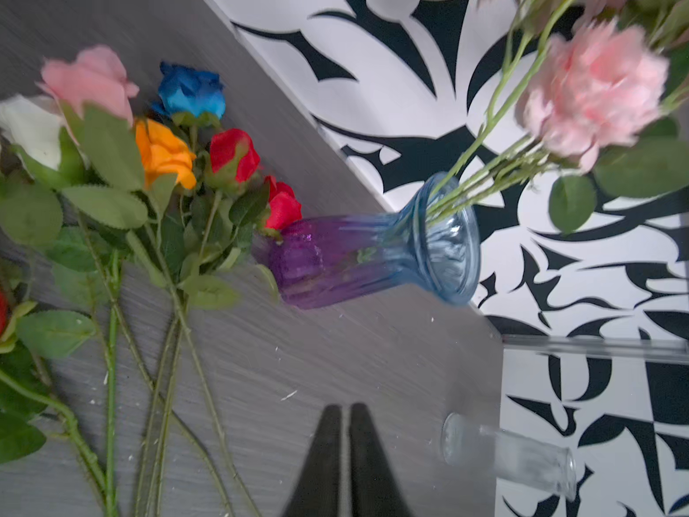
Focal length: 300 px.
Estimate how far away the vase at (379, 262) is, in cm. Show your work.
Real span ~ 22.5 cm
Opposite edges: (281, 296), (477, 229)
Apparent span = sqrt((477 - 281)**2 + (296 - 229)**2) = 207 px
Depth = focal length * real span / apparent span = 300 * 22.5 / 207 = 32.6 cm
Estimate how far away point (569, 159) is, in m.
0.192
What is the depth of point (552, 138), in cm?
17.7
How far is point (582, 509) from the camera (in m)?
0.664
